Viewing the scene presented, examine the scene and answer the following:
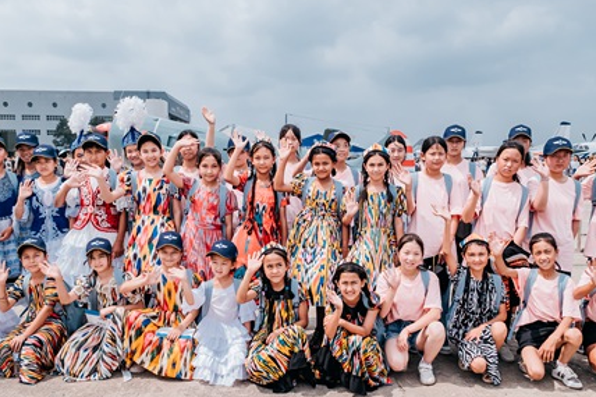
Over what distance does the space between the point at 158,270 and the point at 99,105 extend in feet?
233

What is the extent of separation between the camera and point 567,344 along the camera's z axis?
142 inches

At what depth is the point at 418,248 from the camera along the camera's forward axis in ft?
12.3

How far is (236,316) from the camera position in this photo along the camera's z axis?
3822 millimetres

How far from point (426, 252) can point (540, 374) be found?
4.02 ft

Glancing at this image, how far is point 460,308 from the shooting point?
388 centimetres

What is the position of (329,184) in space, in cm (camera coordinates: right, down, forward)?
(26, -11, 406)

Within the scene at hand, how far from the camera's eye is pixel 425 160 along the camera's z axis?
4235 millimetres

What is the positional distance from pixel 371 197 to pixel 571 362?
2114 millimetres

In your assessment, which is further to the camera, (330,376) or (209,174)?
(209,174)

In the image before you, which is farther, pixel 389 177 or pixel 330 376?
pixel 389 177

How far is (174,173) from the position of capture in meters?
4.23

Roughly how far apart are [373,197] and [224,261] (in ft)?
4.26

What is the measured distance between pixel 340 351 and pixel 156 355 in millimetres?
1375

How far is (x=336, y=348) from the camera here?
3.48m

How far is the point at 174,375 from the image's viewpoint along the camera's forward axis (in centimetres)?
358

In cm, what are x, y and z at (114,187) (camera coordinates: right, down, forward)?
(-160, -9, 429)

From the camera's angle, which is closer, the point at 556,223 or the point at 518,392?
the point at 518,392

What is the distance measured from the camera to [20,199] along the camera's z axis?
4.34 meters

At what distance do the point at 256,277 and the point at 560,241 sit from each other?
8.27 feet

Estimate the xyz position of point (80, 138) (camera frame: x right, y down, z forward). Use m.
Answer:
(-2.63, -0.72, 5.94)
